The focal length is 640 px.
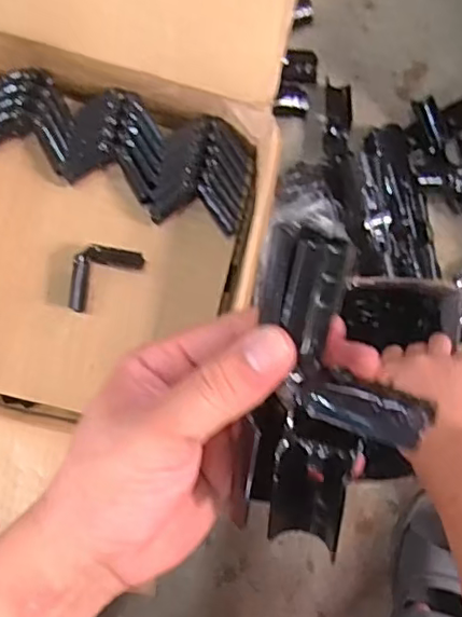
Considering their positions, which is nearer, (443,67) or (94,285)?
(94,285)

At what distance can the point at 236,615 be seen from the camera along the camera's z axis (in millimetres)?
657

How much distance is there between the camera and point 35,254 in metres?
0.66

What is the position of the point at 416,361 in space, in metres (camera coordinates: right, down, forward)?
(0.168, 0.050, 0.569)

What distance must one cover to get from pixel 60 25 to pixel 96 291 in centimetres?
23.4

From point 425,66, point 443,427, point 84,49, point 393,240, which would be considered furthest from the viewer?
point 425,66

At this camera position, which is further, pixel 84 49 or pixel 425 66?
pixel 425 66

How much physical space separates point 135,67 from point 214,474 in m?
0.45

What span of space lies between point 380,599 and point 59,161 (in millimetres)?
566

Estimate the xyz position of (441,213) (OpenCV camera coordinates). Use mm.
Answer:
(234, -102, 724)

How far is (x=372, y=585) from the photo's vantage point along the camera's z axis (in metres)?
0.66

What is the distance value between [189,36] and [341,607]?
0.58m

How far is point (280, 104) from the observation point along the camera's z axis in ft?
2.40

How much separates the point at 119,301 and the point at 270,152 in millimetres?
211

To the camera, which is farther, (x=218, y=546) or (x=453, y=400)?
(x=218, y=546)

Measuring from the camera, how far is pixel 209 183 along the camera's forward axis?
2.192 feet

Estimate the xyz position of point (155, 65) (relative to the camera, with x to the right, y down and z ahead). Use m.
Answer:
(-0.066, -0.214, 0.627)

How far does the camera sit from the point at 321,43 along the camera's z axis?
0.77m

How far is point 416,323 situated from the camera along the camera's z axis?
2.195 feet

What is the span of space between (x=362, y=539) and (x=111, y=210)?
0.44 metres

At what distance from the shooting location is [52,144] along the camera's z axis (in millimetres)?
663

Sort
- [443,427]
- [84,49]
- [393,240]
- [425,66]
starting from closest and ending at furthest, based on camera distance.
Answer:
[443,427], [84,49], [393,240], [425,66]

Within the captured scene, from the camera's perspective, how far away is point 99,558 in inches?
9.97
